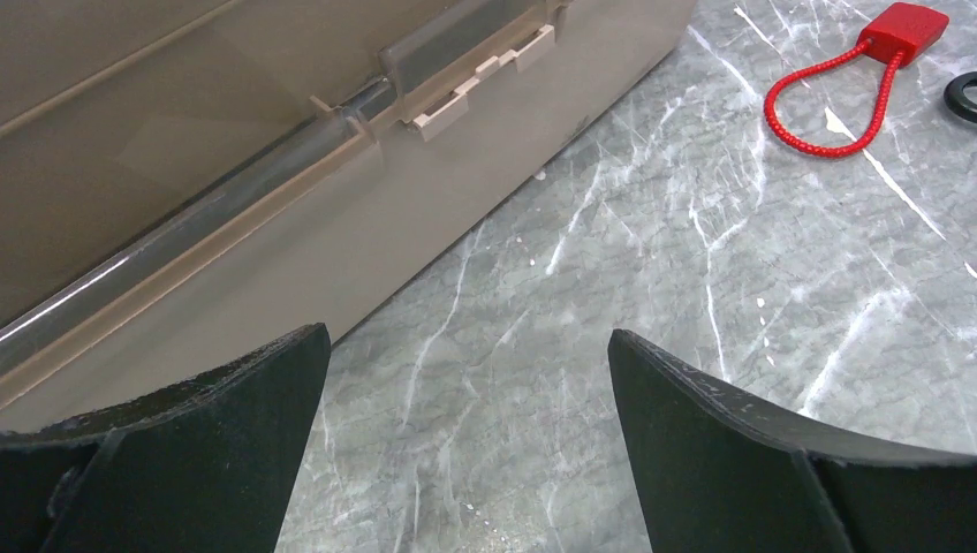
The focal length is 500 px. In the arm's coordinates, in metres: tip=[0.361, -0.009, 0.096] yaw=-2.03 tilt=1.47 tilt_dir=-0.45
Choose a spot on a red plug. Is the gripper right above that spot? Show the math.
Red plug: at (903, 31)
Going straight down, the gripper lands at: (493, 424)
Error right in the picture ≈ 0.251 m
Error up in the picture ≈ 0.222 m
Picture right, in the arm's axes = (cos(yaw), sin(yaw)) = (cos(-2.03), sin(-2.03)) = (-0.443, -0.896)
Picture up, in the arm's axes = (-sin(yaw), cos(yaw)) = (0.896, -0.443)
Move = error right × picture right + error up × picture up = 0.251 × (-0.443, -0.896) + 0.222 × (0.896, -0.443) = (0.088, -0.323) m
Goal = tip + move = (0.361, -0.009) + (0.088, -0.323) = (0.449, -0.332) m
Length of the move = √(0.088² + (-0.323)²) = 0.335 m
Lined up (within 0.02 m)? 0.335 ≥ 0.02, so no
